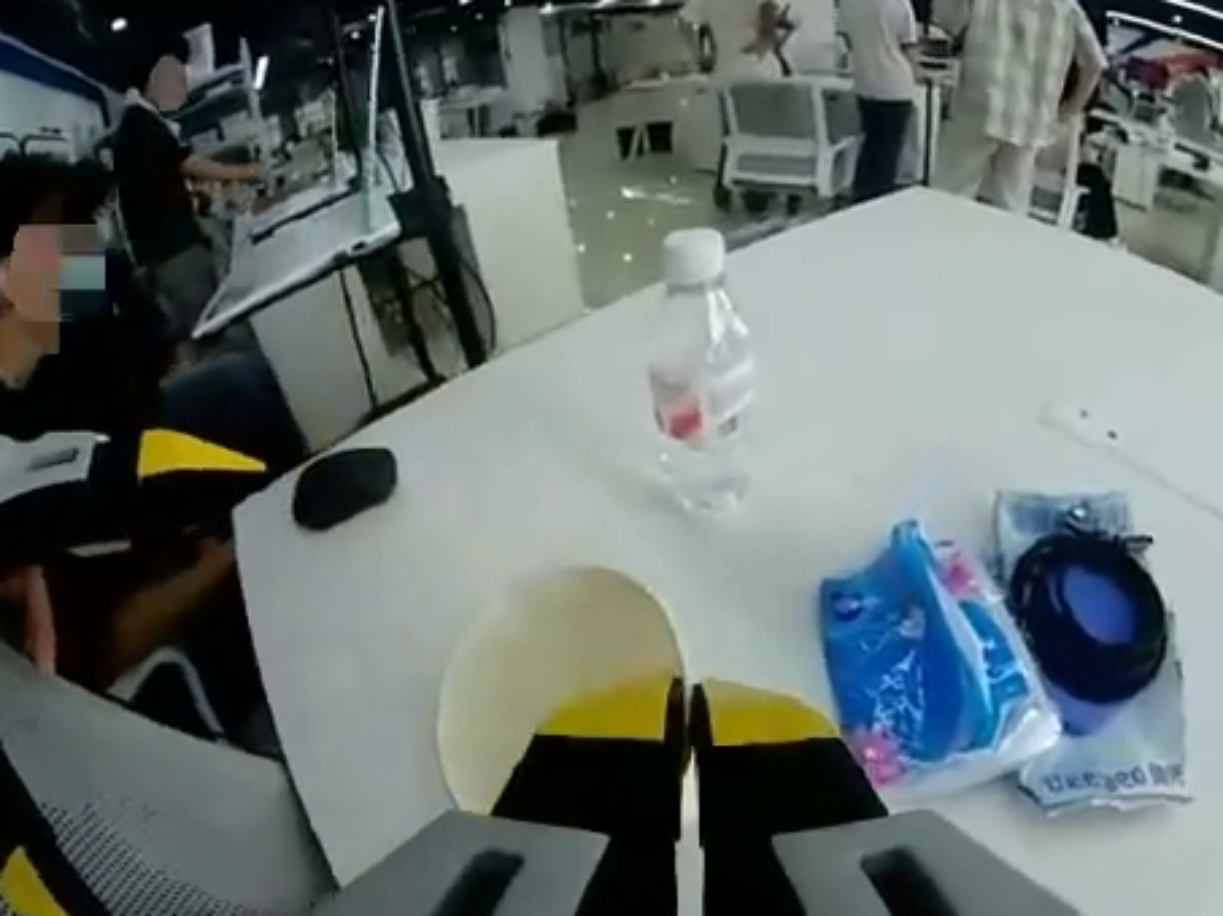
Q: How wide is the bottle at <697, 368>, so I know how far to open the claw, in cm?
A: Approximately 5.5 cm.
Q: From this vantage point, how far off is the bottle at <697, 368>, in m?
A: Approximately 0.295 m.
